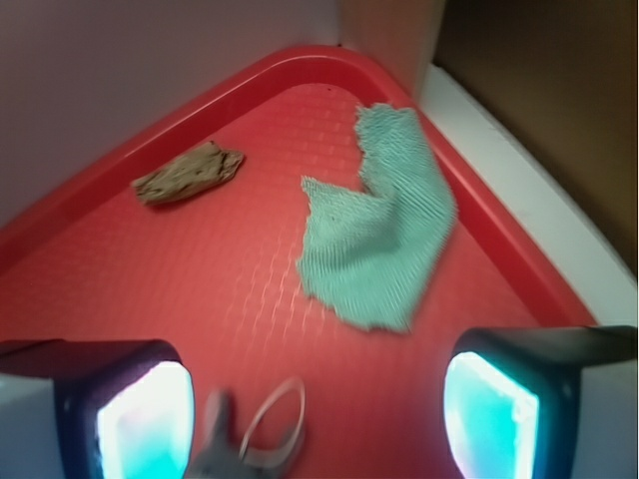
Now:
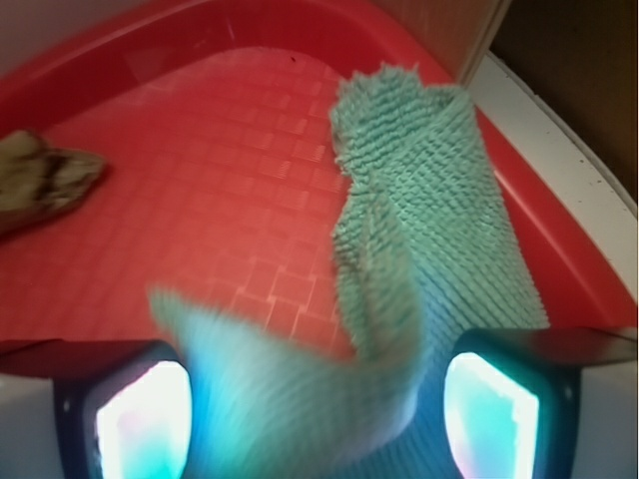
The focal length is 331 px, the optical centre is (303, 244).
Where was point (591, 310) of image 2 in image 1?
[472, 199]
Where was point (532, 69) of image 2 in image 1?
[464, 78]
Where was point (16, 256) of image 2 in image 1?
[206, 203]
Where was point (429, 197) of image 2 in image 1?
[396, 156]
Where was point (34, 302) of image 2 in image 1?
[221, 222]
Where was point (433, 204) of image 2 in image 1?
[397, 159]
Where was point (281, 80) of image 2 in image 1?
[324, 102]
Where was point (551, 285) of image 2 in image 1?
[456, 191]
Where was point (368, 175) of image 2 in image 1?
[371, 149]
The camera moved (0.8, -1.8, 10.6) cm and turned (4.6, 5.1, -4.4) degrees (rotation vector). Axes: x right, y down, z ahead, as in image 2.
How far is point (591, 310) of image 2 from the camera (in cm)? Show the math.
Match in image 1: (472, 199)
Lens distortion: too large to triangulate
Depth by eye ≈ 6.7 cm
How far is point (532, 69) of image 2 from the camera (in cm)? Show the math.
Match in image 1: (464, 78)
Lens distortion: too large to triangulate
Depth by eye ≈ 10.9 cm
